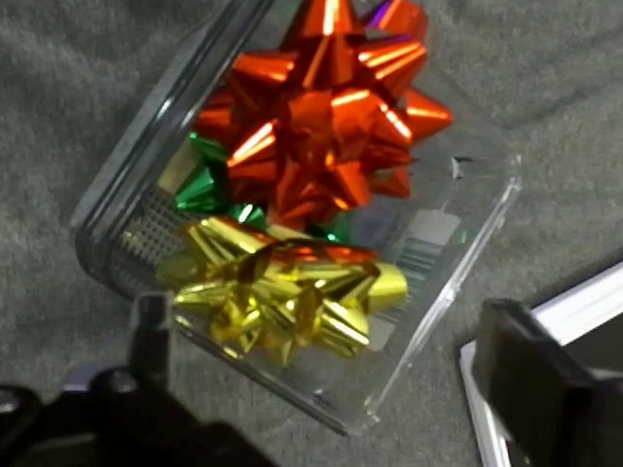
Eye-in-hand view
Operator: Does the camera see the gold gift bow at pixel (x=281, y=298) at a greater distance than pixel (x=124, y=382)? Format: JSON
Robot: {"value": true}
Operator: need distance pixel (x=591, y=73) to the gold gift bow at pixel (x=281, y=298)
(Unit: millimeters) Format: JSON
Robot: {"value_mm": 266}
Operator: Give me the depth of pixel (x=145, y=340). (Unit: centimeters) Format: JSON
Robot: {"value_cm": 13.3}
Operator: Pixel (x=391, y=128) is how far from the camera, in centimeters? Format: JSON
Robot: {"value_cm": 18.7}
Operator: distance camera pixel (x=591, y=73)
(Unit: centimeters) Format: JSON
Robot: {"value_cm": 38.6}
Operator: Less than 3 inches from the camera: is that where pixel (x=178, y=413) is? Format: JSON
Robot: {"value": false}
